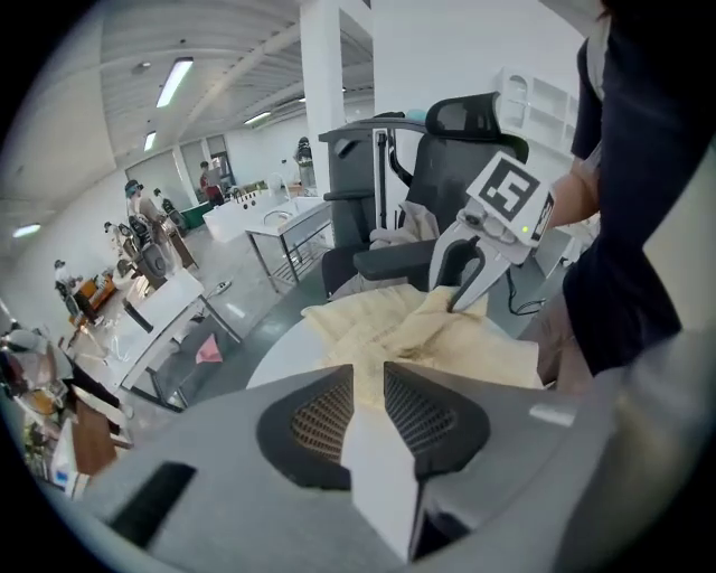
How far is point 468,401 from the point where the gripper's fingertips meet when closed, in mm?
68

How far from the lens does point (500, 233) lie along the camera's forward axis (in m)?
0.153

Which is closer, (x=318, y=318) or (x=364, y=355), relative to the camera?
(x=364, y=355)

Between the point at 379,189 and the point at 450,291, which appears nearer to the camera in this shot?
the point at 450,291

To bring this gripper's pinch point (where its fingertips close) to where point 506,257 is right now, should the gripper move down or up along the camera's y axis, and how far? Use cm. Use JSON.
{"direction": "up", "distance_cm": 8.1}

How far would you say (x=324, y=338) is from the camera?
0.276m

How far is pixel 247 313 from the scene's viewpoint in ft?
4.744

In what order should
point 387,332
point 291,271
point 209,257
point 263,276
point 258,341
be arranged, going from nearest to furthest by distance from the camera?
1. point 387,332
2. point 258,341
3. point 291,271
4. point 263,276
5. point 209,257

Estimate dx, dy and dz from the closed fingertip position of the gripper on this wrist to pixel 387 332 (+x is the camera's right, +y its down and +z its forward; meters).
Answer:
(0.029, 0.024, 0.140)

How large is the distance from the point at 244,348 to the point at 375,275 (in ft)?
3.677

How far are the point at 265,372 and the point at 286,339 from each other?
65 mm

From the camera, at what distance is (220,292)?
1674 mm

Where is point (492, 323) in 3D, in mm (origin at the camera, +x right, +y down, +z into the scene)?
(253, 82, 278)

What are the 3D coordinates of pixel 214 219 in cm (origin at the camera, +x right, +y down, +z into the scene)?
(-271.0, -113.1, 239.0)

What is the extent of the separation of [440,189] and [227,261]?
289.0 cm

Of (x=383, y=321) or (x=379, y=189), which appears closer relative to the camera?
(x=383, y=321)

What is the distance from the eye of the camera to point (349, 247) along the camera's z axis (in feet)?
2.838

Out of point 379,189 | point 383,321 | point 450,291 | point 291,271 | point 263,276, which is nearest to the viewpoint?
point 450,291

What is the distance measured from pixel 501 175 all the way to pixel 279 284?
1.808 metres

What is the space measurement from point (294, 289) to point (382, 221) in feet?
2.898

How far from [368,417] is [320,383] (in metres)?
0.163

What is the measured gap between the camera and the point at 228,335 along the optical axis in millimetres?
929

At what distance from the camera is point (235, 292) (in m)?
1.677

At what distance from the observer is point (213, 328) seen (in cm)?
88.0

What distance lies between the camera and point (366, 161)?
2.495 feet

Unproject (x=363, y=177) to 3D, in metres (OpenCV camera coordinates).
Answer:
(-0.001, -0.559, 0.819)

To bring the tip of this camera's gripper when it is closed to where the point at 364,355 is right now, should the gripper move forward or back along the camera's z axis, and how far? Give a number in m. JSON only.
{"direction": "forward", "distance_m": 0.123}
